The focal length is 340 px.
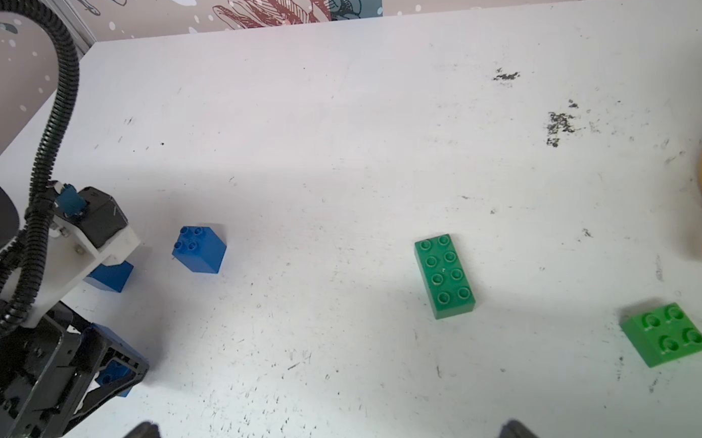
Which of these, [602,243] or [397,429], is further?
[602,243]

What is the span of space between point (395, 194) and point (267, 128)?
0.671 ft

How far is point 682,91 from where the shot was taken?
0.379 m

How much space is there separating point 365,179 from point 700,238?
11.37 inches

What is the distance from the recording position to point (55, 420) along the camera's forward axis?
0.198 meters

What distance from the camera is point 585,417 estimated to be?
0.241m

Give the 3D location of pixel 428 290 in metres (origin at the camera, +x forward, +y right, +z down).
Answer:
(0.294, 0.066, 0.058)

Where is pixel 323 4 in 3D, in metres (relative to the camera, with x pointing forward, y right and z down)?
(0.588, -0.049, -0.329)

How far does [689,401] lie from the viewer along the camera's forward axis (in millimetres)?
238

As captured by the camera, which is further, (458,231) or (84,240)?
(458,231)

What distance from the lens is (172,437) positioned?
0.270 metres

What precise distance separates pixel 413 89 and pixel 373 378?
0.334m

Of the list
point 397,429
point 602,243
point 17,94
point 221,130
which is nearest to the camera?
point 397,429

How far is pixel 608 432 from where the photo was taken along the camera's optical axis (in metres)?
0.234

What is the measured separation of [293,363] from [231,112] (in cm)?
35.4

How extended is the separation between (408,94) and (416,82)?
22 millimetres

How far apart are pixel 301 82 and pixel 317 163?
153mm

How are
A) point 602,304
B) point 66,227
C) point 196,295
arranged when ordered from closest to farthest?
point 66,227 < point 602,304 < point 196,295

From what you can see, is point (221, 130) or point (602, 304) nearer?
point (602, 304)

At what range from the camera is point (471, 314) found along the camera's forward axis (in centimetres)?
29.0

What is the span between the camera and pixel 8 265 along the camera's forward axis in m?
0.188

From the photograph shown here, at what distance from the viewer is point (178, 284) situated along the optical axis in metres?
0.351

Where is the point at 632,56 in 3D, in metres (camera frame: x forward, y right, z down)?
(0.418, 0.313, -0.168)
